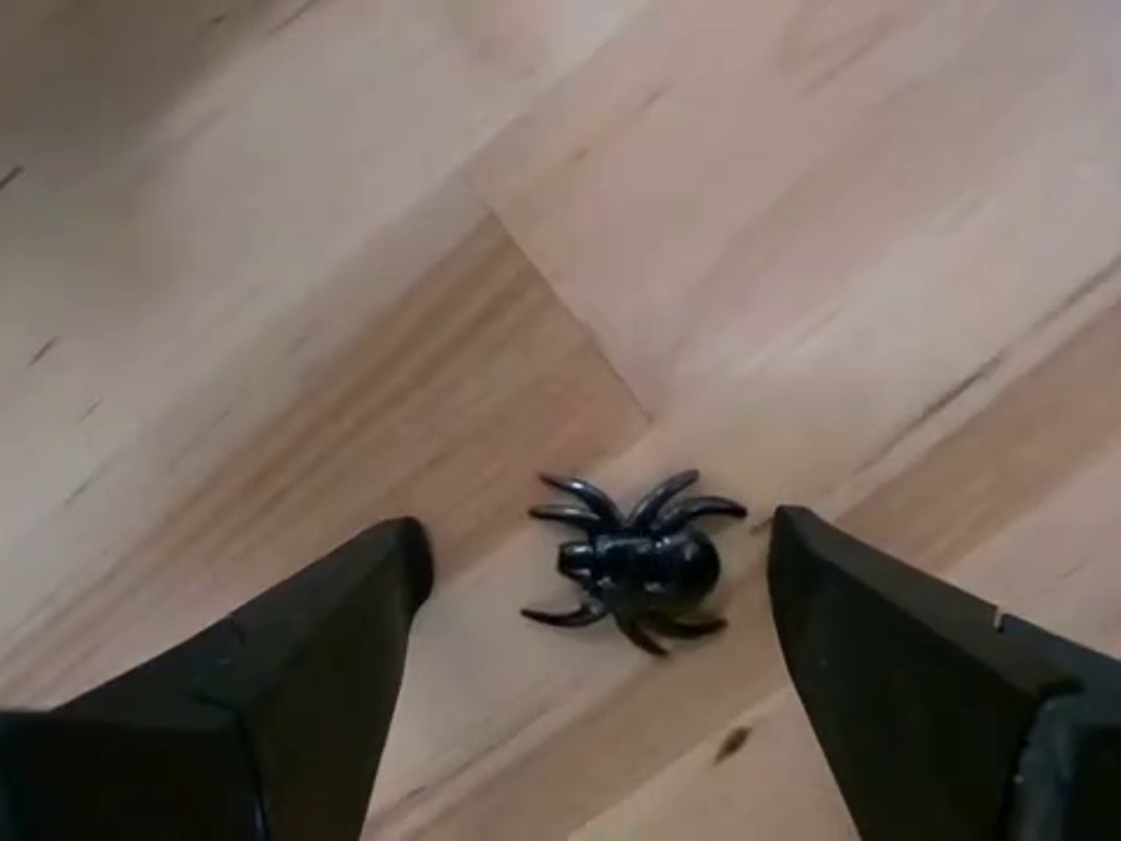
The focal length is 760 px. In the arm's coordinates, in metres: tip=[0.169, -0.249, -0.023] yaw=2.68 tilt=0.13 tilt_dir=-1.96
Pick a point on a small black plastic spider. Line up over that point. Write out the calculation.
Small black plastic spider: at (634, 559)
Going straight down, the gripper lands at: (599, 547)
Gap right in the picture ≈ 0.003 m
Gap up in the picture ≈ 0.005 m
Picture right, in the arm's axes = (cos(yaw), sin(yaw)) = (cos(2.68), sin(2.68)) = (-0.895, 0.445)
Picture up, in the arm's axes = (-sin(yaw), cos(yaw)) = (-0.445, -0.895)
Move = gap right × picture right + gap up × picture up = 0.003 × (-0.895, 0.445) + 0.005 × (-0.445, -0.895) = (-0.005, -0.003) m
Target = tip + move = (0.169, -0.249) + (-0.005, -0.003) = (0.164, -0.252) m
Distance to move = √((-0.005)² + (-0.003)²) = 0.006 m
Lined up to begin with (within 0.02 m)? 0.006 < 0.02, so yes
